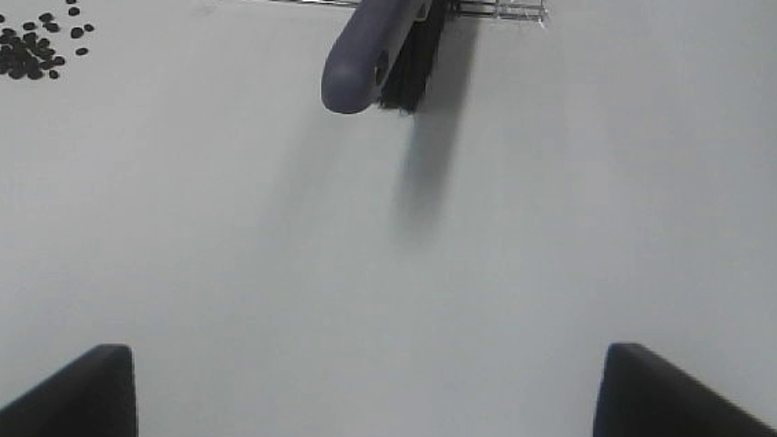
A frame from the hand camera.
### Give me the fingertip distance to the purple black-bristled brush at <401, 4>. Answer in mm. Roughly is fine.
Approximately 284 mm.

